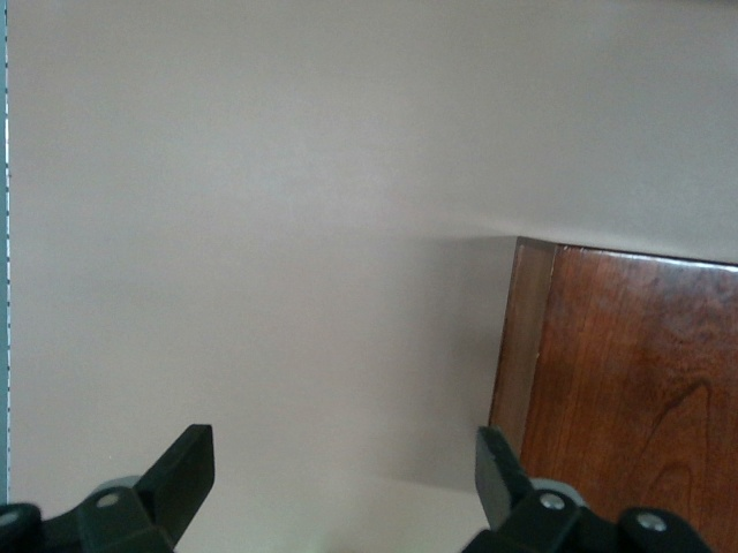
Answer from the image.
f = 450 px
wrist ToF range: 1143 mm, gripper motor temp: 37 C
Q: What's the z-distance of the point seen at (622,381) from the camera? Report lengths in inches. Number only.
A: 17.4
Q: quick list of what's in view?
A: two black gripper fingers, brown wooden piece, plain pale surface, blue-grey strip at left edge
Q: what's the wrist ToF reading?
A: 1143 mm
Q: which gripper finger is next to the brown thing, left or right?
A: the right finger
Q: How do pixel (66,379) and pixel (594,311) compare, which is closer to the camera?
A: pixel (594,311)
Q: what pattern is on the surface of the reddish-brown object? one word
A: woodgrain
